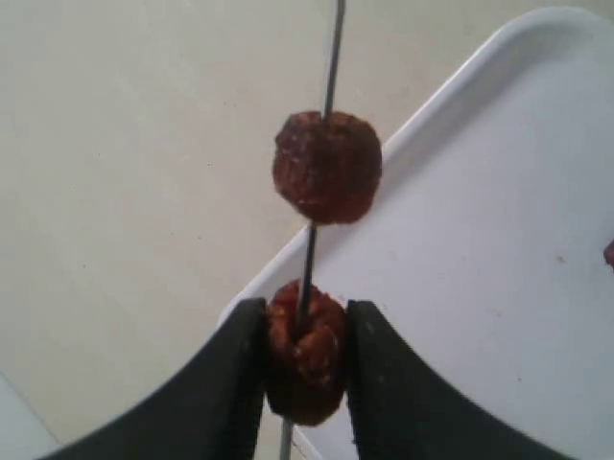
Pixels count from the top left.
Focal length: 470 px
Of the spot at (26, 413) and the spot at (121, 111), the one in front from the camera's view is the spot at (121, 111).
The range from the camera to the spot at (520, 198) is 0.211 metres.
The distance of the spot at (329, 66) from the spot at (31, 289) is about 0.296 metres.
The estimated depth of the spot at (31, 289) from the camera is 0.372 metres.
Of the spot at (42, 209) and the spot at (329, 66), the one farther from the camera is the spot at (42, 209).
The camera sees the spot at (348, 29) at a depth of 0.229 metres.
